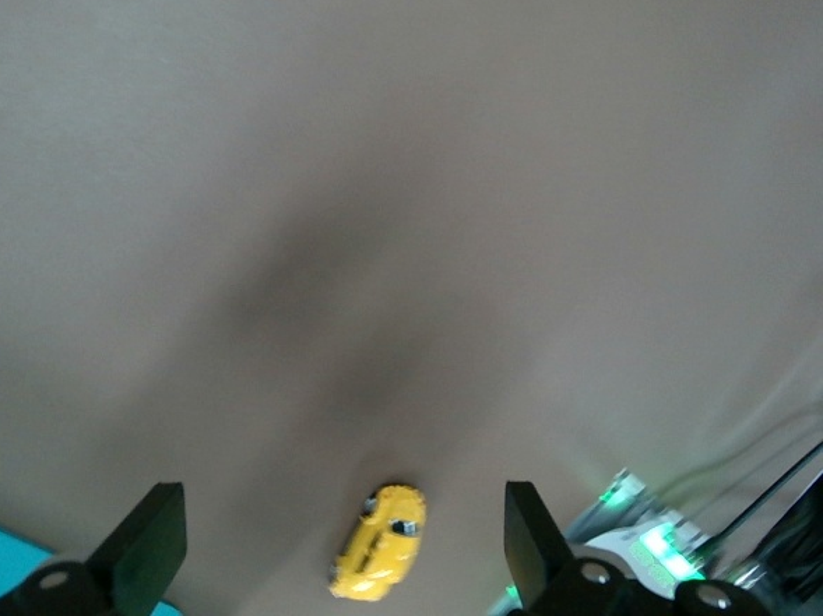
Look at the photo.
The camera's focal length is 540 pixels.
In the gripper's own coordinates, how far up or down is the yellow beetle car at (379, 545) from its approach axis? Down by 15.9 cm
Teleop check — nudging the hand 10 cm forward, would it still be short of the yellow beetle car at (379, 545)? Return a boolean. True
